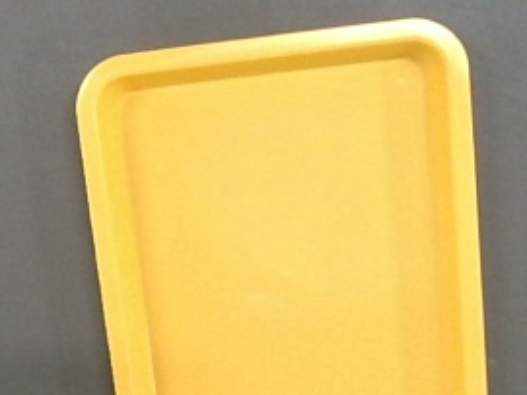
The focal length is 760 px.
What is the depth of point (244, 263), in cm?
55.8
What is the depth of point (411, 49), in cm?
50.9
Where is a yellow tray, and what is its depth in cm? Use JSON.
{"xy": [282, 179], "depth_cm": 54.4}
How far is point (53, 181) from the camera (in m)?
0.565
